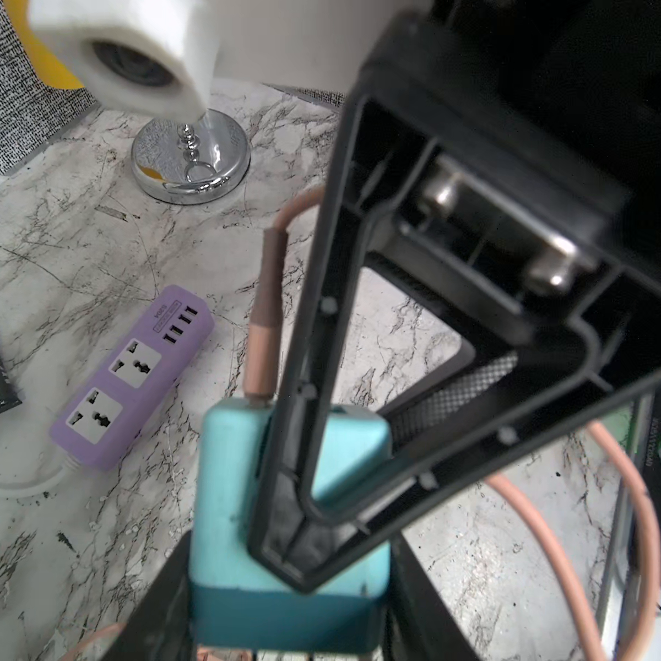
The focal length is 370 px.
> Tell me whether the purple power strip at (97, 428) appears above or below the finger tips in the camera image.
above
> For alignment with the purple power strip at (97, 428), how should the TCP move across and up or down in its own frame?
left 0.140 m, down 0.099 m
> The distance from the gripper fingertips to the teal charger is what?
0.024 m
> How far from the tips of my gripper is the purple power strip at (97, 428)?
0.236 m
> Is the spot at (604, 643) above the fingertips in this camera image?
no
